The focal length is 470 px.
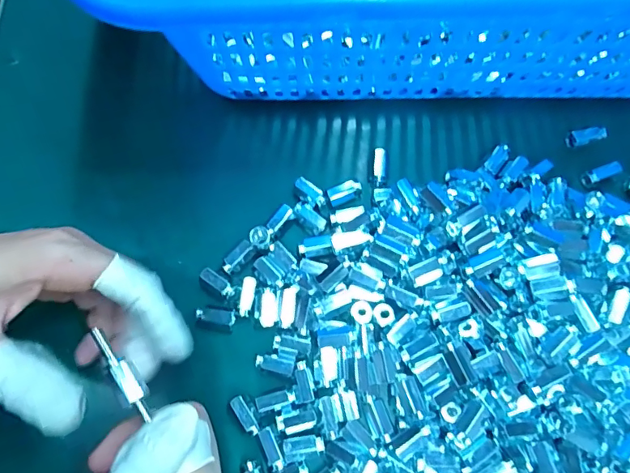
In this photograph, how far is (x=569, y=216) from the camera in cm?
27.3

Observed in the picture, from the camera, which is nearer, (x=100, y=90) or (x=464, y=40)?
(x=464, y=40)

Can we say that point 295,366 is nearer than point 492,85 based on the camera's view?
Yes

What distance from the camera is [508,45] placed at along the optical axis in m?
0.243

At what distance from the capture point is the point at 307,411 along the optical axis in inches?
9.94

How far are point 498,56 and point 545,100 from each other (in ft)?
0.255

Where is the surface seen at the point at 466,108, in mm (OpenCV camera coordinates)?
(100, -85, 315)

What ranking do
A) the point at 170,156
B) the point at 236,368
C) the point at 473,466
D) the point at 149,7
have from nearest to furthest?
the point at 149,7 → the point at 473,466 → the point at 236,368 → the point at 170,156

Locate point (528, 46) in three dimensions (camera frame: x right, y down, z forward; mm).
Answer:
(110, -98, 244)

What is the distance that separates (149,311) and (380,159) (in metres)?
0.162

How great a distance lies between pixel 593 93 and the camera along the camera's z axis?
0.299 m

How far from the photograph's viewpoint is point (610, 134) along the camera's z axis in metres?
0.300

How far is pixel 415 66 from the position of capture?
0.261 metres

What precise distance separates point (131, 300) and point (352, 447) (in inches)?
5.35

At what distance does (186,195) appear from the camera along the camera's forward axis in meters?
0.300

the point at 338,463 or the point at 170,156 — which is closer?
the point at 338,463

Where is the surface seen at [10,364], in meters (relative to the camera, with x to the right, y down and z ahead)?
(-0.117, 0.049, 0.181)

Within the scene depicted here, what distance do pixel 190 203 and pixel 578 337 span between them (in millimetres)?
233

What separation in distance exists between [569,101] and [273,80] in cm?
19.2

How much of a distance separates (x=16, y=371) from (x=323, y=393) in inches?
5.71

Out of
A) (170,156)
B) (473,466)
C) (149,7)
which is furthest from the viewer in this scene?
(170,156)

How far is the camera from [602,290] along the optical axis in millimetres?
253

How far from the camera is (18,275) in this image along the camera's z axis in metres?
0.202
